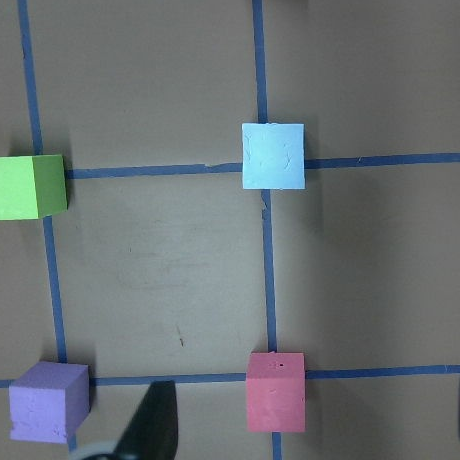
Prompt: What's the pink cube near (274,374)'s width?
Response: Roughly 0.061 m.

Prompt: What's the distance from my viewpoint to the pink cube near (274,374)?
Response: Roughly 0.489 m.

